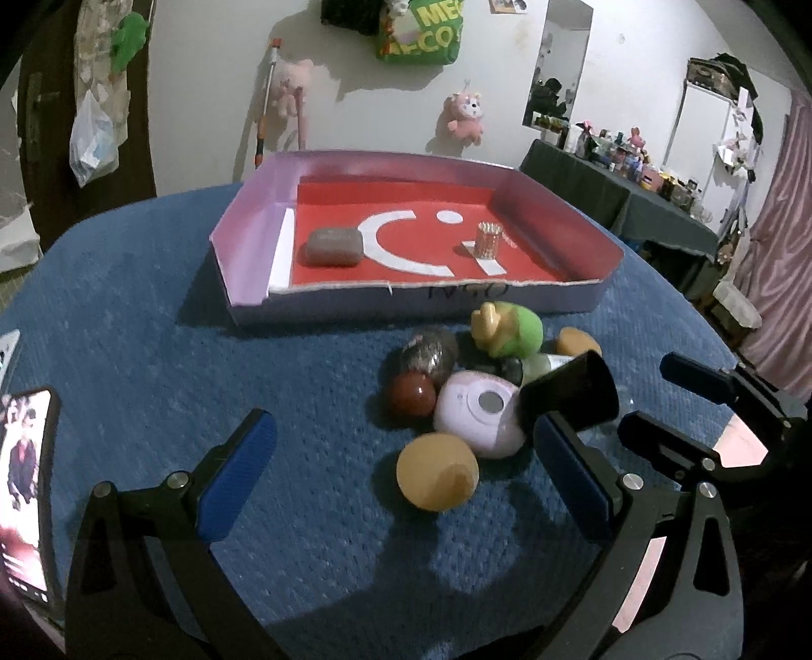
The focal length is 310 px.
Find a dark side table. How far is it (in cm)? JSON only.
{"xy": [635, 198], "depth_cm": 85.9}
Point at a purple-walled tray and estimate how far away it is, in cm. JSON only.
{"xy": [254, 239], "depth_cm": 25.7}
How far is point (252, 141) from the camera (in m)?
1.069
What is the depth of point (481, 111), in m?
1.110
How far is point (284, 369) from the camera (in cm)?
17.7
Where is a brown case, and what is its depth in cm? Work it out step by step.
Location: (333, 246)
Edges: (304, 247), (363, 247)
Apparent span = 363 - 304 = 59 px
Physical span ≈ 5.0 cm
Depth = focal length * physical span / apparent span = 310 * 5.0 / 59 = 26.3 cm
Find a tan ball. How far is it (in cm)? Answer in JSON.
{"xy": [438, 472], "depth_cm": 12.7}
